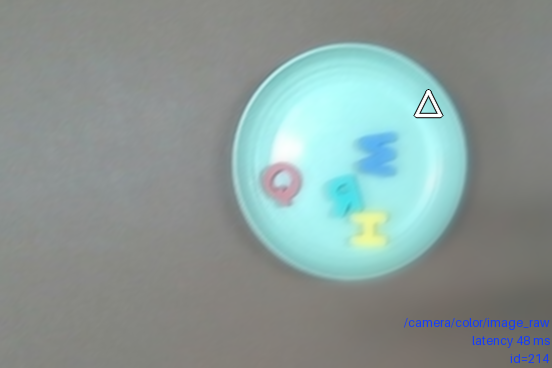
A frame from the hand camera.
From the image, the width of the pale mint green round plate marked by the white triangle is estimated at 20.0 centimeters.
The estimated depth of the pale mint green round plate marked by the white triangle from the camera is 56.7 centimeters.
